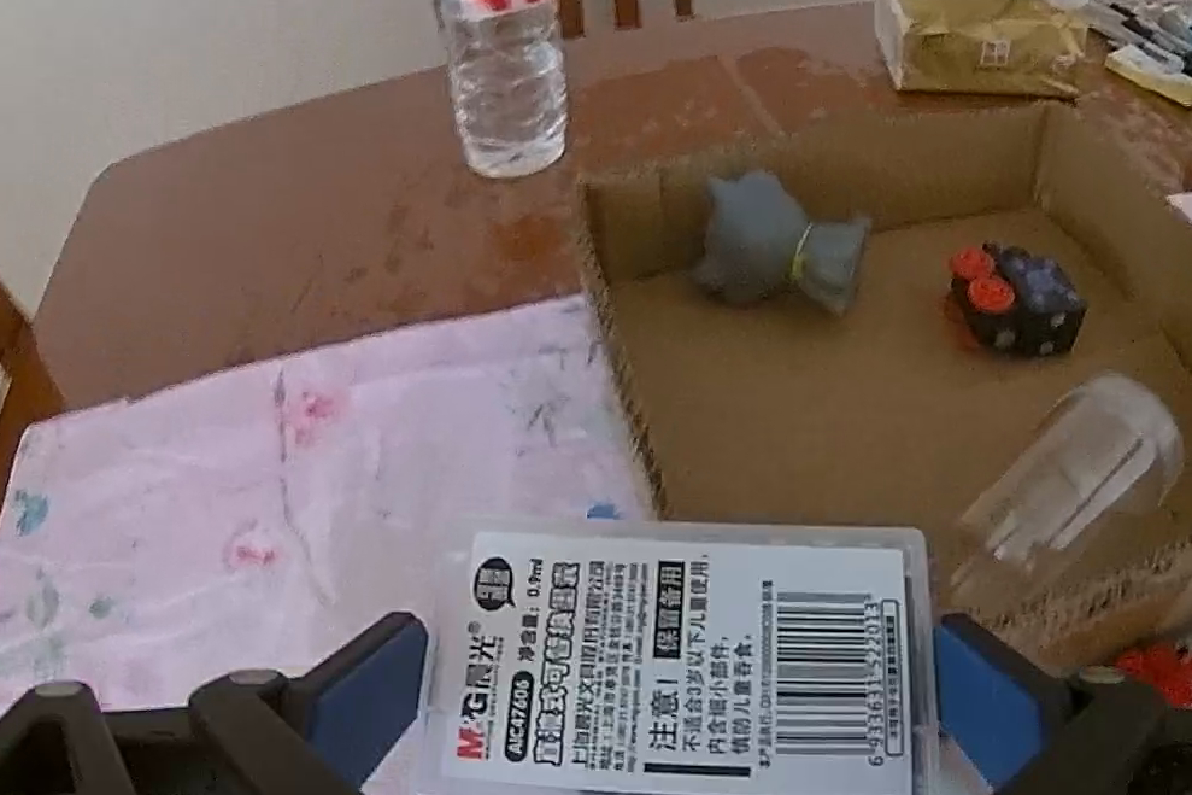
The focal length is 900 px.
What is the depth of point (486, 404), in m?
0.38
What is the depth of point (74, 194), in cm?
117.2
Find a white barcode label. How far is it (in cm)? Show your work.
Position in the image: (685, 665)
Endpoints: (437, 658), (909, 675)
Apparent size = √((909 − 437)² + (675 − 658)²) = 472 px
Real size ≈ 7.8 cm
Distance = focal length × real size ÷ apparent size = 900 × 7.8 ÷ 472 = 14.9 cm
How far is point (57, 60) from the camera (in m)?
1.01
